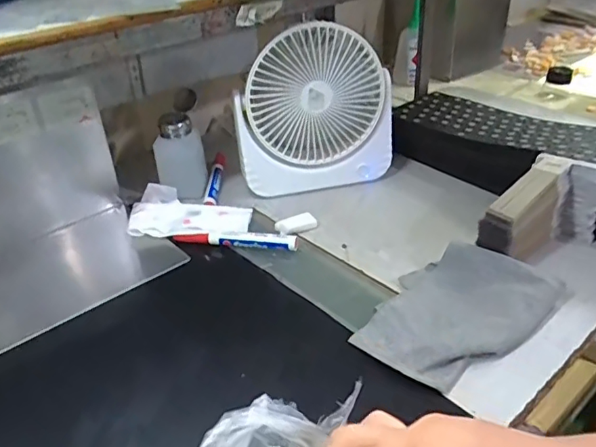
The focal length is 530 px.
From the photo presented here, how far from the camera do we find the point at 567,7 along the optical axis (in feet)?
5.457

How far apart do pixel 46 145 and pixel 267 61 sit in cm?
27.0

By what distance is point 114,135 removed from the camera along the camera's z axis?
83.0 centimetres

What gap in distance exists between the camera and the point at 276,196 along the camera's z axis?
68.9 cm

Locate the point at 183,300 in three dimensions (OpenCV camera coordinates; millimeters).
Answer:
(-115, 77, 532)

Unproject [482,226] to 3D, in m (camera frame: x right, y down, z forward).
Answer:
(0.182, 0.003, 0.524)

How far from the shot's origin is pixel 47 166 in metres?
0.618

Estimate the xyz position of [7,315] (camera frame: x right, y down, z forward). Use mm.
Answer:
(-358, 114, 653)

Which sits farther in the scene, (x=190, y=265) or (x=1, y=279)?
(x=1, y=279)

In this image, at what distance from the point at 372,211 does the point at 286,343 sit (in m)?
0.239

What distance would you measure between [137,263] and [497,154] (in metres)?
0.445

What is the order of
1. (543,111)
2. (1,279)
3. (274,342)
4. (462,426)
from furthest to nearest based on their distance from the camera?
(543,111)
(1,279)
(274,342)
(462,426)

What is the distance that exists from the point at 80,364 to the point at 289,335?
189mm

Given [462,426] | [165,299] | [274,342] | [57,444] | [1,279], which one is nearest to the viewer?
[462,426]

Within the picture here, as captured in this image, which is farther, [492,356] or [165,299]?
[165,299]

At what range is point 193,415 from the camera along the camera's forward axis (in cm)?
41.2

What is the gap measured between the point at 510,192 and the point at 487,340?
17.3 centimetres

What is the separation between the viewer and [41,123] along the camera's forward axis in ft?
1.939

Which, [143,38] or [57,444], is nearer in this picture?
[57,444]

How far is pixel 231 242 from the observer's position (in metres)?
0.594

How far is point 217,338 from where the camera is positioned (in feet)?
1.583

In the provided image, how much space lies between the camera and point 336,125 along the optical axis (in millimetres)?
662

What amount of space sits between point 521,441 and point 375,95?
0.497 m
